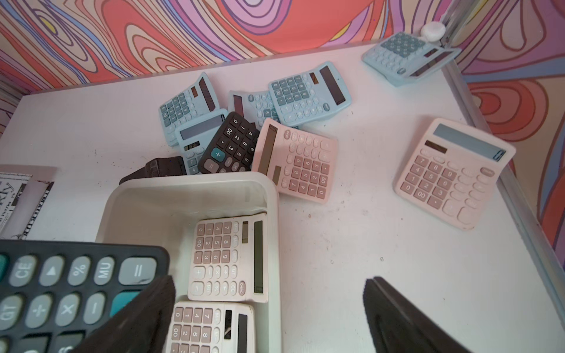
The blue calculator at (310, 94) and the black calculator at (67, 283) differ in depth, and the closer of them is the black calculator.
Edge to edge, the blue calculator at (310, 94) spans 6 inches.
